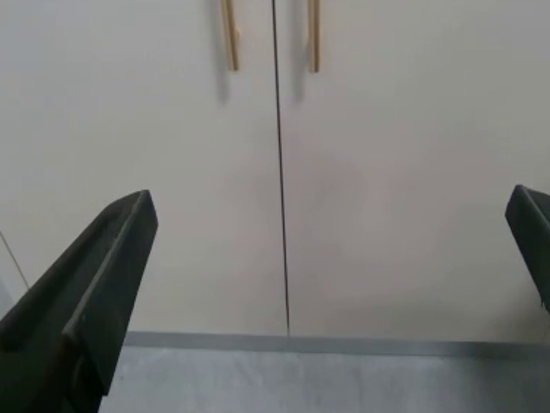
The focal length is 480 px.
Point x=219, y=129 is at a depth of 55.6 centimeters.
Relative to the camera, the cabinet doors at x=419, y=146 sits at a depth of 54.5 centimeters.
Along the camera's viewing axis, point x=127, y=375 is 84.3 centimeters out.
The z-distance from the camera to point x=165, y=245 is 66.8 centimeters.
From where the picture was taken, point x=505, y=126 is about 52.0 centimeters away.
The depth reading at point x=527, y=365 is 81.0 centimeters.
